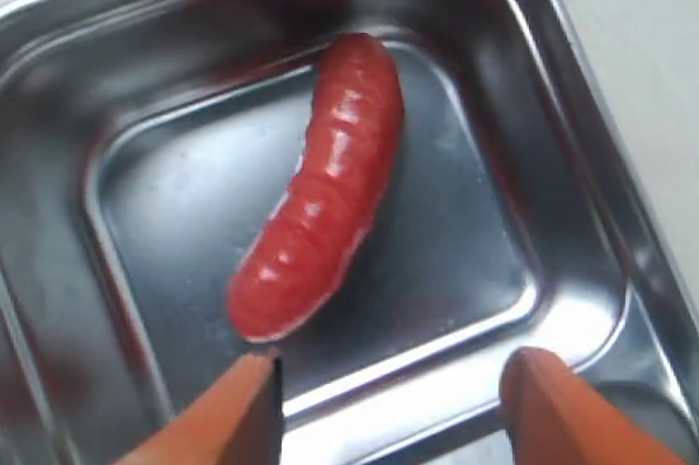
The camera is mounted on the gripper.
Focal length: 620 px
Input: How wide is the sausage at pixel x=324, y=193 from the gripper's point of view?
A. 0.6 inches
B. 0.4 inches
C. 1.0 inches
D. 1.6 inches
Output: C
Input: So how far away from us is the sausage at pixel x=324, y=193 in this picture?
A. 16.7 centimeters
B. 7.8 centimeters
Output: A
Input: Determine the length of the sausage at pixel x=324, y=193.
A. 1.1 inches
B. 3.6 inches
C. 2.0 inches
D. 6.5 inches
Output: B
